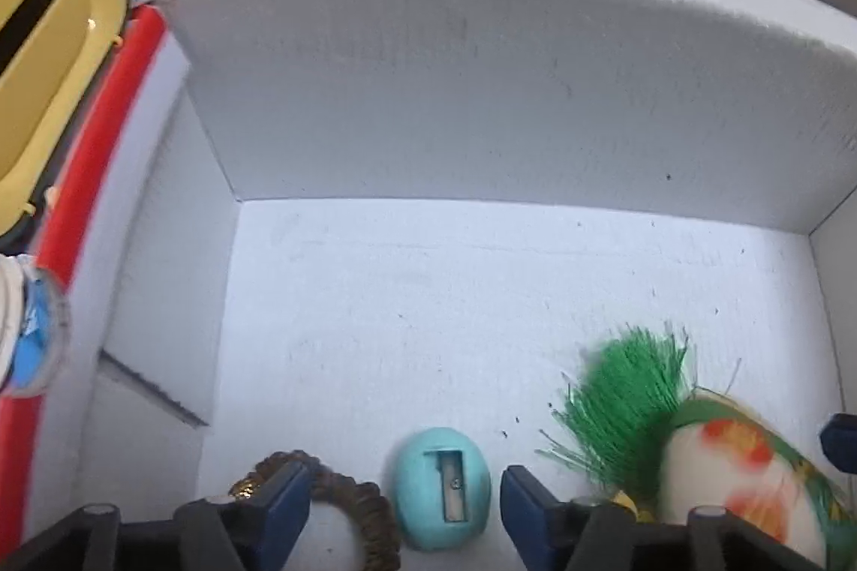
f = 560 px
Depth reading at the green tassel at pixel x=630, y=392? Tell me briefly.
=> 20.0cm.
Estimate the teal egg-shaped pencil sharpener at pixel x=439, y=477's real width, not how big it looks in the image. Tell me briefly.
=> Maybe 3.2cm.
